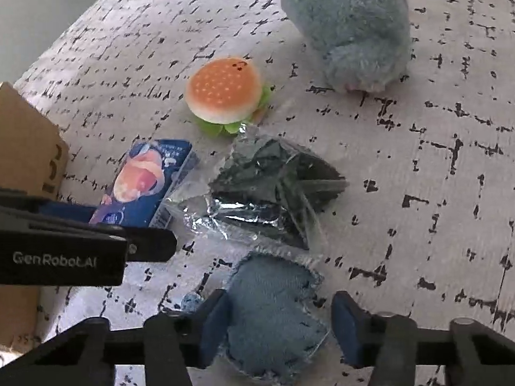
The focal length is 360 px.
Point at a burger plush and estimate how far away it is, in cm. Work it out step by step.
Position in the image: (227, 92)
Opposite edges: (192, 113), (261, 77)
Size in the image = √((261 - 192)² + (113 - 77)²) = 78 px
True size ≈ 4.8 cm
Depth = focal length · true size / size in the image = 360 · 4.8 / 78 = 22.2 cm
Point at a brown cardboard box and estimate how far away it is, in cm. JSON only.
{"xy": [2, 148], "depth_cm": 21.1}
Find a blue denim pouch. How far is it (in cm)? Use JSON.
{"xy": [272, 318], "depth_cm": 12.8}
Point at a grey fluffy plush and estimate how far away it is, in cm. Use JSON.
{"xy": [351, 21], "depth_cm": 17.5}
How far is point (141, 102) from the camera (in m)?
0.286
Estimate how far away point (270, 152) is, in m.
0.166
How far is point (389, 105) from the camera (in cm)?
20.8
